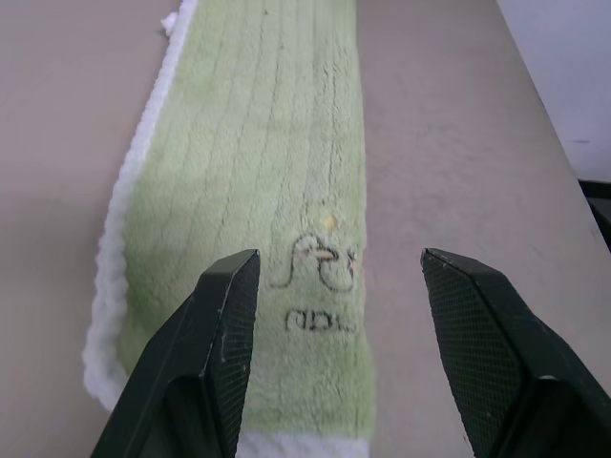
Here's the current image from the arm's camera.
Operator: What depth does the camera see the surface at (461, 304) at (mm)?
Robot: 80
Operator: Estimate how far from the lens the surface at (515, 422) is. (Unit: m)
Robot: 0.062
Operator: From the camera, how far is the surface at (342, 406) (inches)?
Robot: 5.0
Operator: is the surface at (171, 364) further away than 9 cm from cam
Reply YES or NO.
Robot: NO
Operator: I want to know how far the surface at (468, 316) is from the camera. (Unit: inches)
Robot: 3.0
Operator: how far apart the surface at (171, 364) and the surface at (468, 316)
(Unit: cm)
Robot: 5.7
